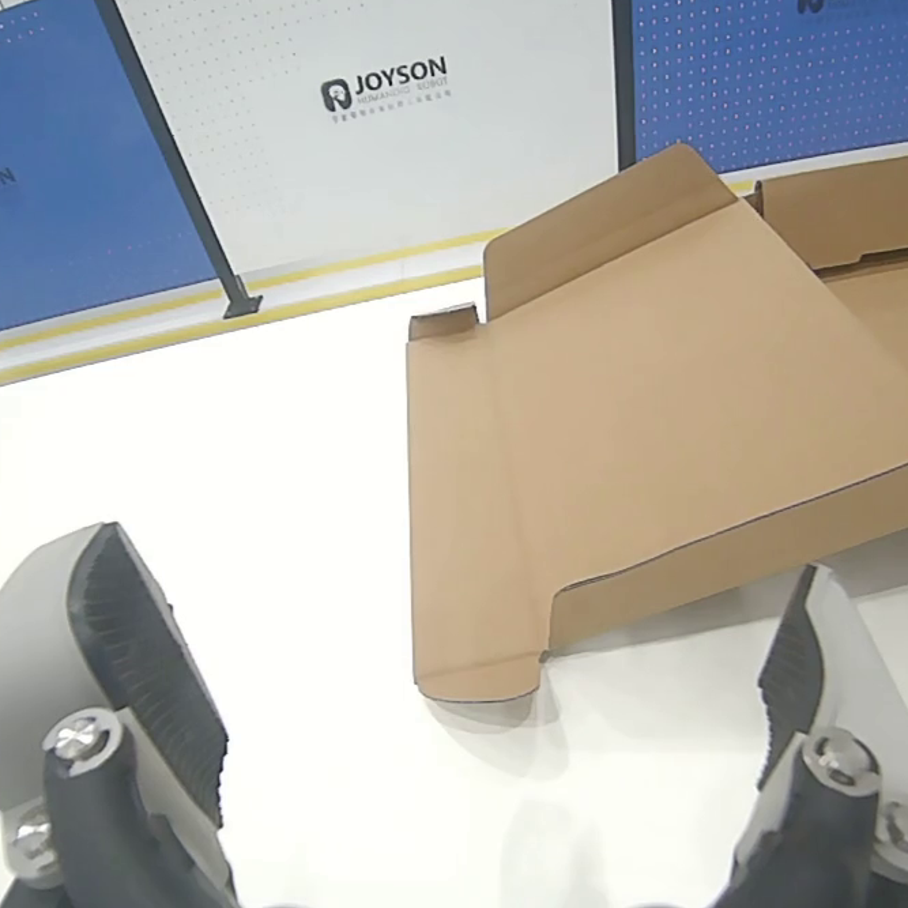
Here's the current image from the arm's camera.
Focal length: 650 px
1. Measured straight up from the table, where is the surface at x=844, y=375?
It's 7 cm up.
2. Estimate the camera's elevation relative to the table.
It's 29 cm up.
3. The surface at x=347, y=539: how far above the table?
Its height is 0 cm.
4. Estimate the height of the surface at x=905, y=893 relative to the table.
It's 20 cm up.
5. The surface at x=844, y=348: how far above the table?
It's 7 cm up.
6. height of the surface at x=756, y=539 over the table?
Its height is 6 cm.
